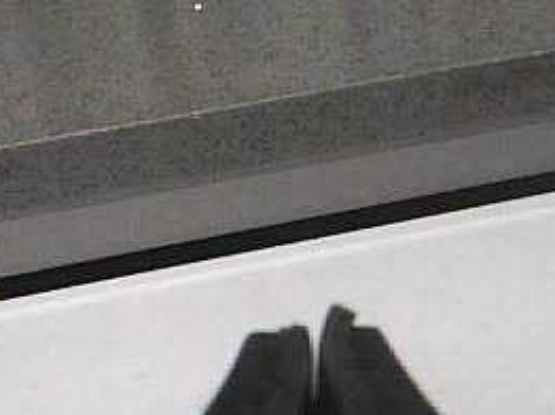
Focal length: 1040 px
The point at (378, 257) is how far from the camera, in cm? Answer: 57.8
If I'm looking through this camera, how far away is the point at (460, 335), in cm? Answer: 51.6
Could you tell me how far apart the point at (3, 85) and the point at (378, 257) really are, in cm? Answer: 23.8
How far away from the viewer does the point at (128, 253) sit, in cm? Answer: 59.2
Distance, the point at (202, 123) to the point at (460, 335), in cm? Answer: 17.3
More than 20 centimeters between the camera and the point at (202, 123)? Reply YES or NO. Answer: YES.
Give me the depth of the point at (456, 7). I need it in cm. Answer: 62.0
Is it the point at (484, 337) or the point at (3, 85) that's farther from the camera? Answer: point at (3, 85)
